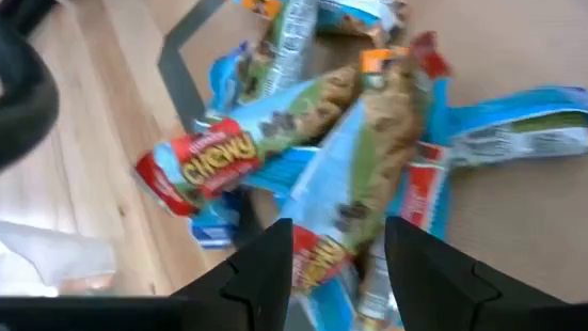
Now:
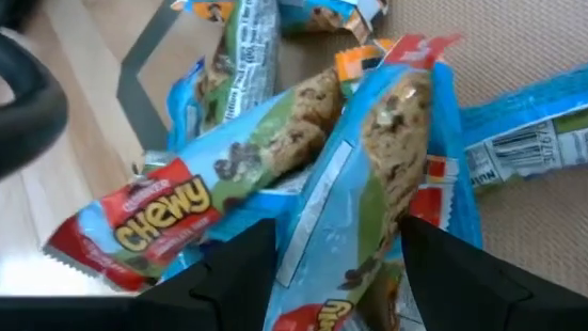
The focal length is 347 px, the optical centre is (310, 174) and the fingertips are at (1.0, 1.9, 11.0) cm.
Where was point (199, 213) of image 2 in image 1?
[245, 159]
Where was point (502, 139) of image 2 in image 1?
[473, 133]
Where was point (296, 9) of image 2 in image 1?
[329, 13]
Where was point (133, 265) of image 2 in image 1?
[188, 195]
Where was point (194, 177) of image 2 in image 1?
[244, 133]
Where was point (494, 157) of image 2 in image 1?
[467, 146]
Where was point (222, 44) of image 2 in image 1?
[269, 32]
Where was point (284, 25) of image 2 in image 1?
[319, 25]
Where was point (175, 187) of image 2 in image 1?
[229, 138]
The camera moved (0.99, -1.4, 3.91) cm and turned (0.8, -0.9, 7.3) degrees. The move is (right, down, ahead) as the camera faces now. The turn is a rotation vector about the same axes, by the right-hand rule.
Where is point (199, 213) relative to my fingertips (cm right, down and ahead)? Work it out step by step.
In image 1: (245, 159)
Lens distortion: small
Corrected for the turn = (245, 159) rotated by (-0.8, 0.9, -7.3) degrees = (250, 172)
Parallax in x = 250 - 199 = 51 px
Pixels from centre = 250 - 310 = -60 px
Depth = (focal length * move right - pixels from centre * move ahead) / parallax = (347 * 0.99 - (-60) * 3.91) / 51 = (343.53 - (-234.6)) / 51 = 578.13 / 51 = 11.3 cm
Right of the camera = (x - centre x) * depth / focal length = (199 - 310) * 11.3 / 347 = -3.6 cm
Down from the camera = (y - centre y) * depth / focal length = (213 - 174) * 11.3 / 347 = 1.3 cm
Offset = (right, down, depth) - fingertips = (-3.6, 1.3, 11.3) - (1.0, 1.9, 11.0) = (-4.6, -0.6, 0.3) cm
If I closed now, would that point be between the fingertips? maybe
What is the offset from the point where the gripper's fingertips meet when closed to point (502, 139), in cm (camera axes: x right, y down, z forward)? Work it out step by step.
In image 1: (473, 133)
Lens distortion: small
Corrected for the turn = (473, 133) rotated by (-0.8, 0.9, -7.3) degrees = (473, 117)
Parallax in x = 473 - 502 = -29 px
Pixels from centre = 473 - 310 = 163 px
Depth = (focal length * move right - pixels from centre * move ahead) / parallax = (347 * 0.99 - 163 * 3.91) / (-29) = (343.53 - 637.33) / (-29) = -293.8 / (-29) = 10.1 cm
Right of the camera = (x - centre x) * depth / focal length = (502 - 310) * 10.1 / 347 = 5.6 cm
Down from the camera = (y - centre y) * depth / focal length = (139 - 174) * 10.1 / 347 = -1.0 cm
Offset = (right, down, depth) - fingertips = (5.6, -1.0, 10.1) - (1.0, 1.9, 11.0) = (4.6, -2.9, -0.9) cm
If I closed now, would that point be between the fingertips? no
